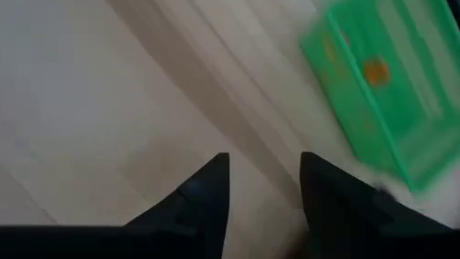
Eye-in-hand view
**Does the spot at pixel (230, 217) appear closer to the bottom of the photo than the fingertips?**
Yes

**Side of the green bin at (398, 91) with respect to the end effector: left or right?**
Right

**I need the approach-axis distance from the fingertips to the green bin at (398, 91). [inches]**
Approximately 6.6 in

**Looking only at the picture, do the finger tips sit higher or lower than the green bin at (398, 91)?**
Lower

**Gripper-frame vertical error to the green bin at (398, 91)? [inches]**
Down: 0.9 in

